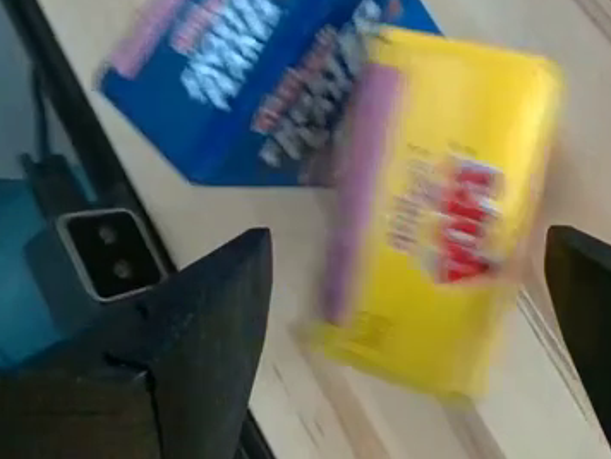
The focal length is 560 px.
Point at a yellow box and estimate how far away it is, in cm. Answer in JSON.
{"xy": [447, 215], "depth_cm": 10.7}
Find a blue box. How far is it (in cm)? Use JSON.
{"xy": [253, 24], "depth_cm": 12.6}
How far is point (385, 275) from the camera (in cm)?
11.0
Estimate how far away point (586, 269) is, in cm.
8.9
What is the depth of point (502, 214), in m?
0.107
